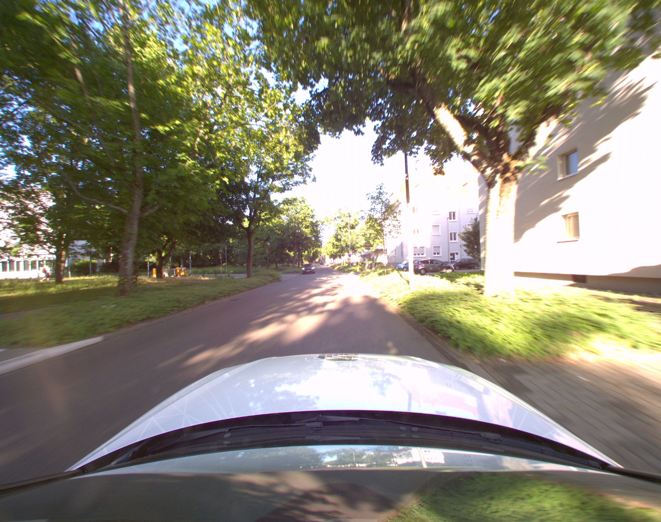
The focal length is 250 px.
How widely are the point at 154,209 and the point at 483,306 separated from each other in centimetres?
1221

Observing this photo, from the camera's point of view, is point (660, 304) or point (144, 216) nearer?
point (660, 304)

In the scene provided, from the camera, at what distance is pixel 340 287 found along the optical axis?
14704 millimetres

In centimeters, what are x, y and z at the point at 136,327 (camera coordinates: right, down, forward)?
(-520, 175, 648)

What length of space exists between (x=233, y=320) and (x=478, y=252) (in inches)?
770

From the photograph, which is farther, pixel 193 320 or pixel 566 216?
pixel 566 216

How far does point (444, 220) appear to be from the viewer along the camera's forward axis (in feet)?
120

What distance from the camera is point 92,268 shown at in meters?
41.7

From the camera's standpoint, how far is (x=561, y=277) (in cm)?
1138

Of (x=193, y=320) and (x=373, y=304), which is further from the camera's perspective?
(x=373, y=304)

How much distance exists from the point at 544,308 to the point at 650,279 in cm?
831

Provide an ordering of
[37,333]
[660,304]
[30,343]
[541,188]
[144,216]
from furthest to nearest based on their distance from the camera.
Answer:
[541,188] > [144,216] > [660,304] > [37,333] > [30,343]

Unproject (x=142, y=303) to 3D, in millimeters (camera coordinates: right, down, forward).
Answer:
(-6094, 1368, 7832)

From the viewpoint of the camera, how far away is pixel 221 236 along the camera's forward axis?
27.1 meters

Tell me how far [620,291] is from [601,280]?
1.20 metres

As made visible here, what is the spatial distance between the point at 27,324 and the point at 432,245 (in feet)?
122

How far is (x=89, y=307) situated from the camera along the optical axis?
264 inches

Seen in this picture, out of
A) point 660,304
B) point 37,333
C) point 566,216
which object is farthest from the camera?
point 566,216

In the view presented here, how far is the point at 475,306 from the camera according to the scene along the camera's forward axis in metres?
4.52

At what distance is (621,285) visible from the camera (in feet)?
29.6

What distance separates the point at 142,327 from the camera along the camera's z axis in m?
6.61

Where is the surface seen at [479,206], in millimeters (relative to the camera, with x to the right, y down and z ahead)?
(9895, -3576, 16907)

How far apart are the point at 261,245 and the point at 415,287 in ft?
149
